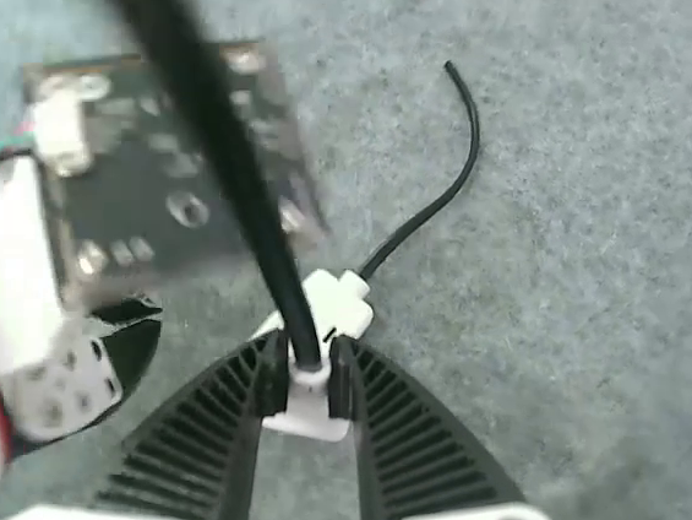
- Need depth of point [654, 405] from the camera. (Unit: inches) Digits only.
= 8.1
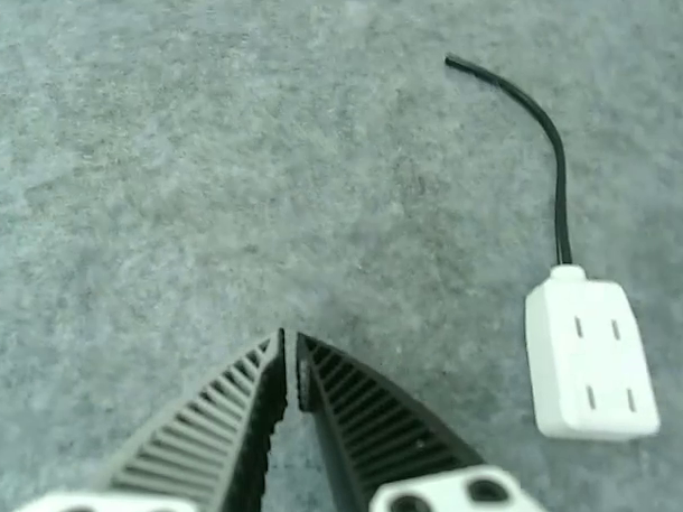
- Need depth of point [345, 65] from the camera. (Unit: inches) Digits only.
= 9.1
